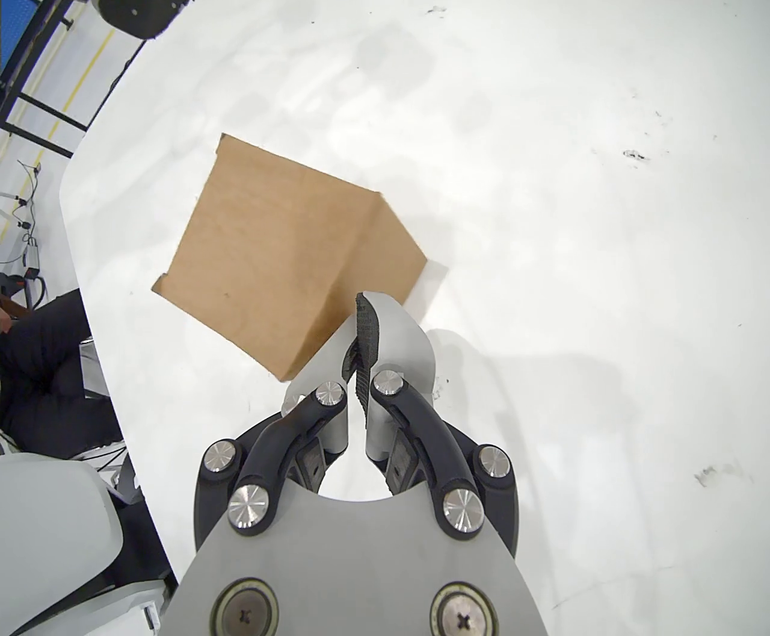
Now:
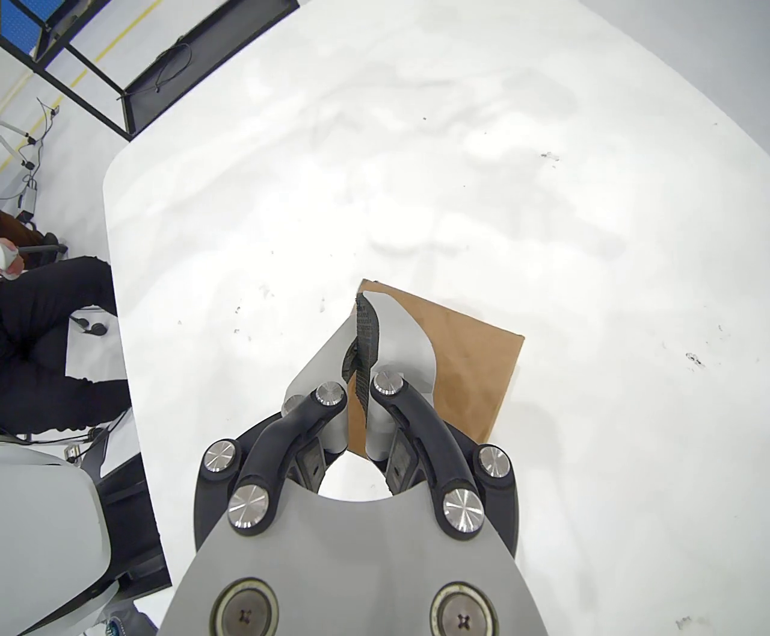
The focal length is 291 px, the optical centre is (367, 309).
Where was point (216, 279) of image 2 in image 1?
[154, 246]
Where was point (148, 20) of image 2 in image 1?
[102, 57]
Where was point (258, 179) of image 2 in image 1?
[177, 141]
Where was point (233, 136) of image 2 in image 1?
[152, 111]
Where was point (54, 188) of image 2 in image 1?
[53, 240]
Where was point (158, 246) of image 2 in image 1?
[105, 234]
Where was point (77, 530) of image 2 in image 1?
[83, 519]
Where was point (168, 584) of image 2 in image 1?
hidden
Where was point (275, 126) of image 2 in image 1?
[185, 87]
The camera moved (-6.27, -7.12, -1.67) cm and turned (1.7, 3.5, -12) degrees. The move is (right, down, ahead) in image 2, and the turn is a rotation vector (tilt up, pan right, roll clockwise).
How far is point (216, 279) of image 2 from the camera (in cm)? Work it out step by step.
Same point in image 1: (154, 246)
Lens distortion: small
Corrected for the turn = (154, 246) rotated by (-1.7, -3.5, 12) degrees = (145, 206)
Shift in y = 206 - 279 = -73 px
Pixels from centre = 206 - 309 = -103 px
Depth = (focal length × move down - pixels from centre × move ahead) / shift = (291 × (-7.12) - (-103) × (-1.67)) / (-73) = (-2071.92 - 172.01) / (-73) = -2243.93 / (-73) = 30.7 cm
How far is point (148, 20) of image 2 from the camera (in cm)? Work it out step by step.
Same point in image 1: (102, 57)
Lens distortion: too large to triangulate
Depth by eye ≈ 213.5 cm
